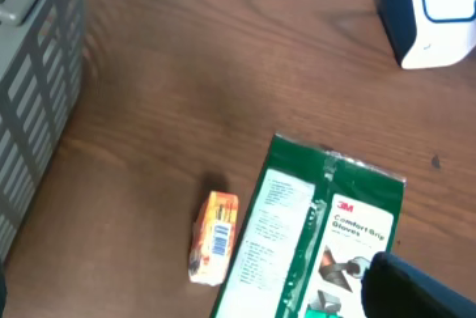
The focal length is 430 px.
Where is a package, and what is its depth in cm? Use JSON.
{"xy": [213, 237], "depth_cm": 36.1}
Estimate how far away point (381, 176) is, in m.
0.439
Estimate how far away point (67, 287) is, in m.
0.381
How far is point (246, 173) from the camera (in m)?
0.443
